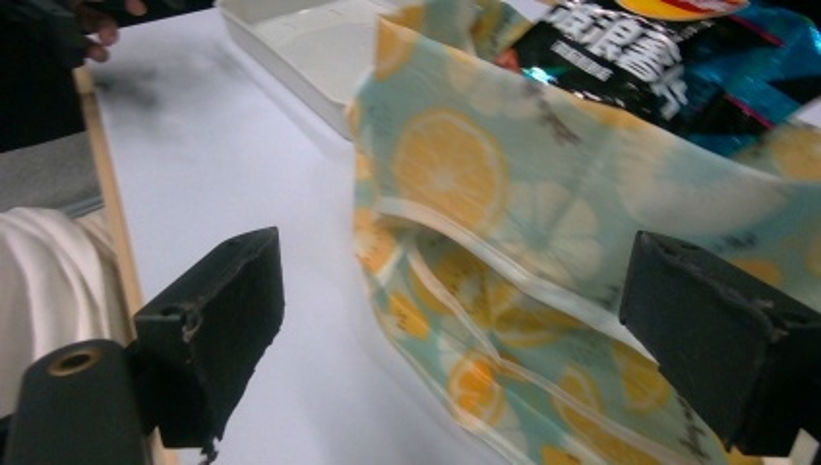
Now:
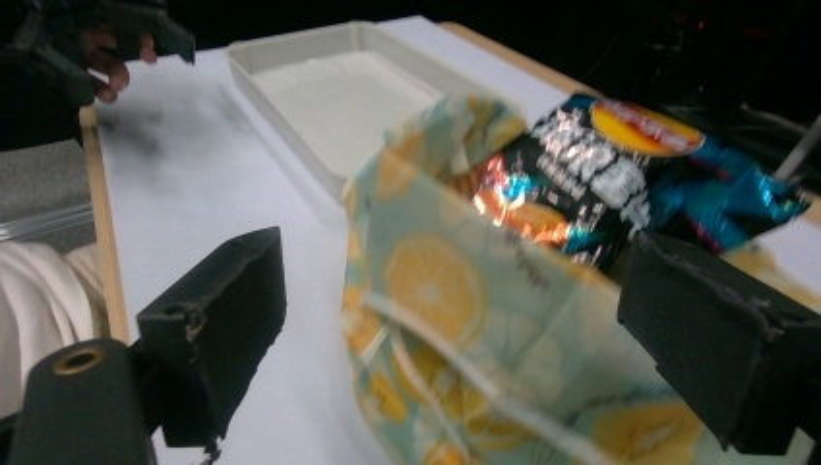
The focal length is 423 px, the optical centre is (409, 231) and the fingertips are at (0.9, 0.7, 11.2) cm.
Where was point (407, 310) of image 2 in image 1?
[421, 206]
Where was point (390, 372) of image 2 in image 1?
[409, 289]
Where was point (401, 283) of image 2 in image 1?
[412, 176]
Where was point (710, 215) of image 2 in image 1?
[757, 88]
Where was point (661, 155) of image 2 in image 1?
[697, 19]
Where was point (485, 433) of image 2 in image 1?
[515, 330]
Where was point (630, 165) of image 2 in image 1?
[661, 35]
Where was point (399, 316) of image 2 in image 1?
[413, 216]
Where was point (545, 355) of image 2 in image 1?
[578, 224]
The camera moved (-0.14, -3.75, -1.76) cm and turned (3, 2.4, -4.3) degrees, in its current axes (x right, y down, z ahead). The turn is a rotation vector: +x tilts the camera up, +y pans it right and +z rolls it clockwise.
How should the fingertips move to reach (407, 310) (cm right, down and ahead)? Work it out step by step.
Same point in image 1: (421, 206)
Lens distortion: small
Without the rotation = (421, 206) rotated by (-3, -2.4, 4.3) degrees = (404, 228)
Shift in y = 228 − 310 = -82 px
Pixels from centre = 228 − 231 = -3 px
Depth = (focal length × move down − pixels from centre × move ahead) / shift = (423 × (-3.75) − (-3) × (-1.76)) / (-82) = (-1586.25 − 5.28) / (-82) = -1591.53 / (-82) = 19.4 cm
Right of the camera = (x − centre x) × depth / focal length = (407 − 409) × 19.4 / 423 = -0.1 cm
Down from the camera = (y − centre y) × depth / focal length = (310 − 231) × 19.4 / 423 = 3.6 cm
Offset = (right, down, depth) − fingertips = (-0.1, 3.6, 19.4) − (0.9, 0.7, 11.2) = (-1.0, 2.9, 8.2) cm
Is that point where the fingertips would close? no
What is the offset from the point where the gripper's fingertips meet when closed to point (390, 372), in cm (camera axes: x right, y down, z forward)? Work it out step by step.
Same point in image 1: (409, 289)
Lens distortion: small
Without the rotation = (409, 289) rotated by (-3, -2.4, 4.3) degrees = (386, 311)
Shift in y = 311 − 372 = -61 px
Pixels from centre = 311 − 231 = 80 px
Depth = (focal length × move down − pixels from centre × move ahead) / shift = (423 × (-3.75) − 80 × (-1.76)) / (-61) = (-1586.25 − (-140.8)) / (-61) = -1445.45 / (-61) = 23.7 cm
Right of the camera = (x − centre x) × depth / focal length = (390 − 409) × 23.7 / 423 = -1.1 cm
Down from the camera = (y − centre y) × depth / focal length = (372 − 231) × 23.7 / 423 = 7.9 cm
Offset = (right, down, depth) − fingertips = (-1.1, 7.9, 23.7) − (0.9, 0.7, 11.2) = (-2.0, 7.2, 12.5) cm
Is that point where the fingertips would close? no
